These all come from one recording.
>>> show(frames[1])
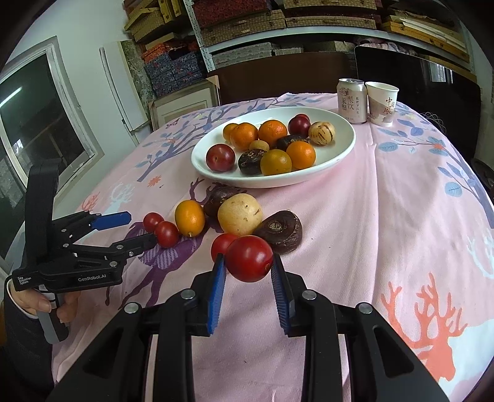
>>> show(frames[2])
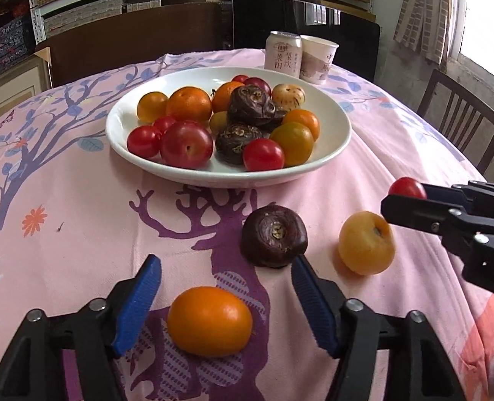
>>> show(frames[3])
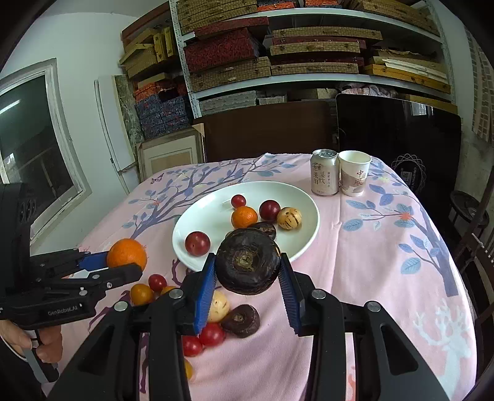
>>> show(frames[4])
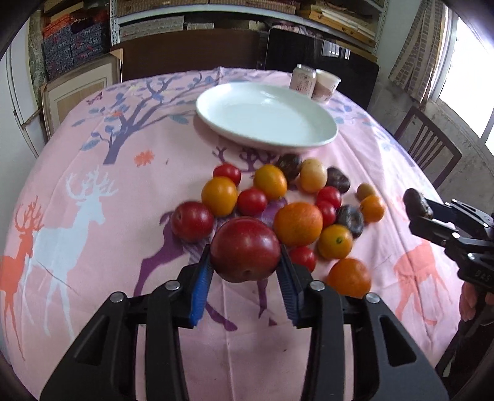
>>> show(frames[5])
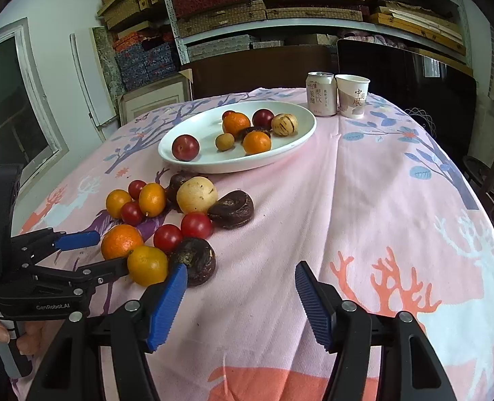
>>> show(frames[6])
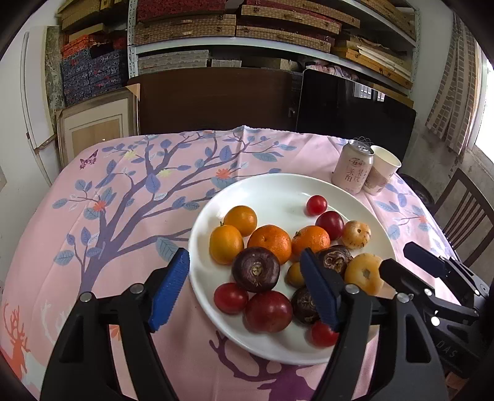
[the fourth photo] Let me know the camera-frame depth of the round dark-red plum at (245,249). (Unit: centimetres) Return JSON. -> {"answer_cm": 10}
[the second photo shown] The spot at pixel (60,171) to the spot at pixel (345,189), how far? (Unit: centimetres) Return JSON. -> {"answer_cm": 28}
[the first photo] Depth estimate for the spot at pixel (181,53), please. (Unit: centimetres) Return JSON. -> {"answer_cm": 102}
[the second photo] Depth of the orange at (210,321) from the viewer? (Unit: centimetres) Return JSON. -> {"answer_cm": 9}
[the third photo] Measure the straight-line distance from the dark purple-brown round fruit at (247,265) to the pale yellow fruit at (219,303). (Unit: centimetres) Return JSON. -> {"answer_cm": 12}
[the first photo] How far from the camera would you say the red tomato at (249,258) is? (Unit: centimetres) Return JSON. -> {"answer_cm": 11}
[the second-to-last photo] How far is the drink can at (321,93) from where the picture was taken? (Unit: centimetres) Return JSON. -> {"answer_cm": 35}
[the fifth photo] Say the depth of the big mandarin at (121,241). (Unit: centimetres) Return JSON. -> {"answer_cm": 17}
